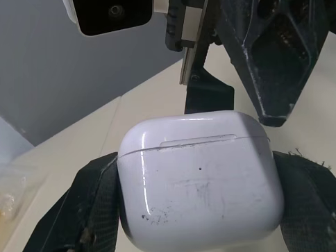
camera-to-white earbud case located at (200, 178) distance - 8.0 centimeters
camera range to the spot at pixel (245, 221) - 7.7 centimeters
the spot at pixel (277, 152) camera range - 8.8 centimeters
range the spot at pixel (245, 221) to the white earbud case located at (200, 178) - 1.8 centimeters
